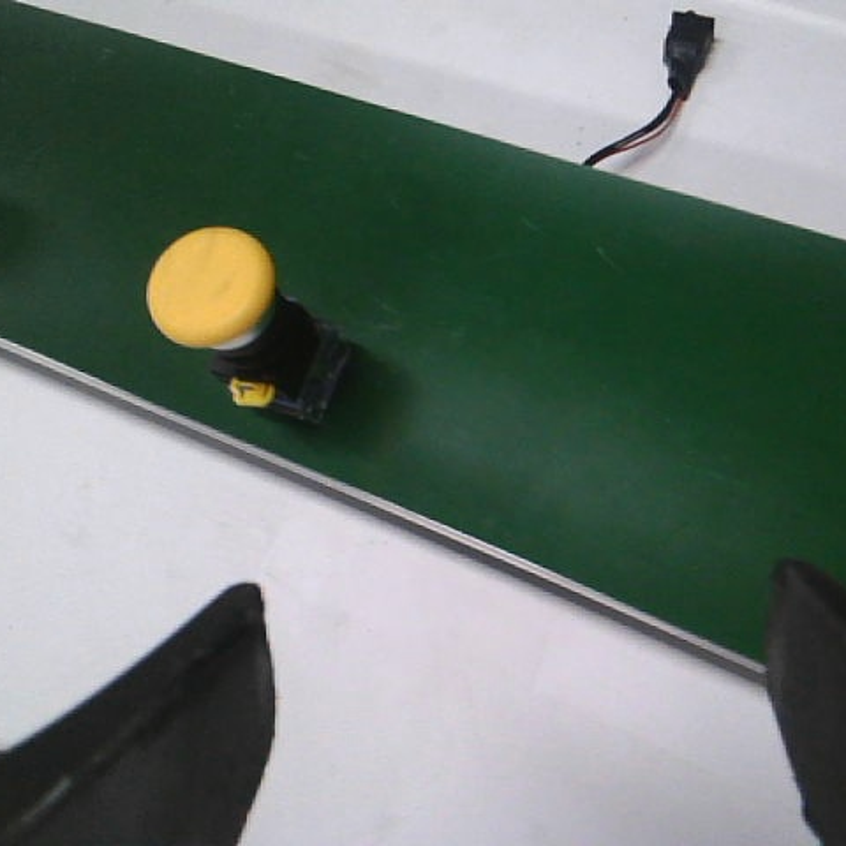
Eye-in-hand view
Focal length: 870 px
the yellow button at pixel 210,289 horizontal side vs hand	Left
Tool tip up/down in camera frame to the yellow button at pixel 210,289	Up
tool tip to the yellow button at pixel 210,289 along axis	5.9 inches
